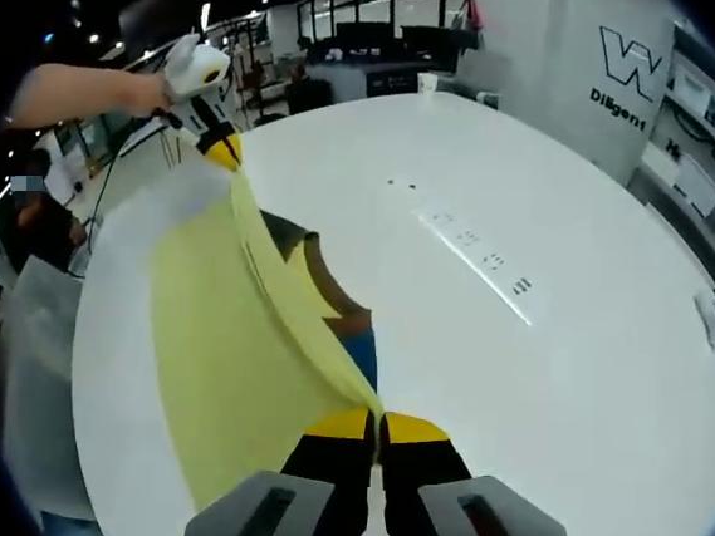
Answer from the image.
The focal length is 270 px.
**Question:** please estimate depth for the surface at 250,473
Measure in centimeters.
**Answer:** 15

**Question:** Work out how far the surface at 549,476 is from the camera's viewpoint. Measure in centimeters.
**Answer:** 12

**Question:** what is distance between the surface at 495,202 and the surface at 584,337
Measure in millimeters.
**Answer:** 220

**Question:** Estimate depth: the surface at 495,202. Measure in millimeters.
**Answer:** 336

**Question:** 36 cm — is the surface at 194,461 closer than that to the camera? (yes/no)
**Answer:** Yes.

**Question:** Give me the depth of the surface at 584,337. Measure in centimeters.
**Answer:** 19

